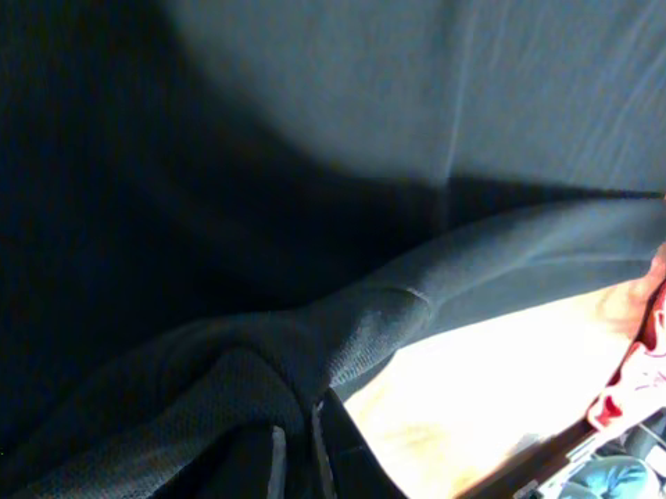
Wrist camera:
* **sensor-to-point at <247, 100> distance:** 15.3 centimeters.
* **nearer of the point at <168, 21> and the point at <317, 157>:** The point at <168, 21>.
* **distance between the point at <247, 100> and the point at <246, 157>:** 2.0 centimeters.
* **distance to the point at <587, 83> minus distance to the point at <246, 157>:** 13.6 centimeters.
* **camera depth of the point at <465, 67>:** 21.9 centimeters.
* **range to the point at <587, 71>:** 29.1 centimeters.
